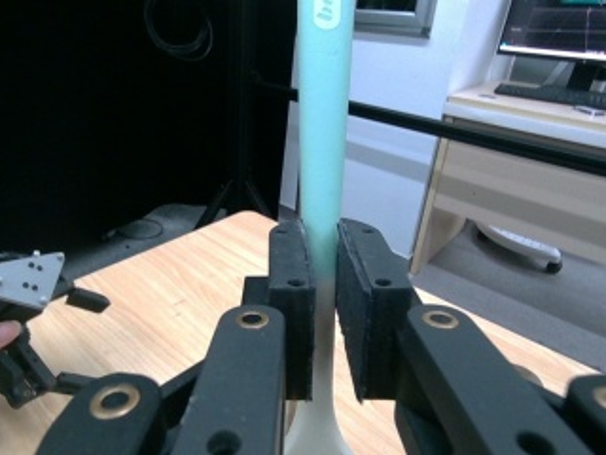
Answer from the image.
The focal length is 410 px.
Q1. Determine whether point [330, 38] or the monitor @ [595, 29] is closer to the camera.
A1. Point [330, 38]

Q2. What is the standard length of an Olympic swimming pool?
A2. An Olympic swimming pool is 50 metres long.

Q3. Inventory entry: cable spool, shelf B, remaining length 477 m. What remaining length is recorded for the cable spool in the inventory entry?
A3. The recorded remaining length is 477 m.

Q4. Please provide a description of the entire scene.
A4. A dark gripper holds an upright object, pale turquoise above and whitish below, over a table with a light wood-grain surface. Part of another mechanical device is visible at the left edge. The background contains a black area, a pale wall, and a desk with a monitor and a keyboard.

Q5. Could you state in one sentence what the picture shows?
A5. The picture shows a robotic-style gripper grasping a long turquoise and white object above a wooden-looking table in an indoor workspace.

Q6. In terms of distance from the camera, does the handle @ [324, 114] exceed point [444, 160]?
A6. No

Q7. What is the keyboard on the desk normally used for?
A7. It is normally used for typing text and commands into a computer.

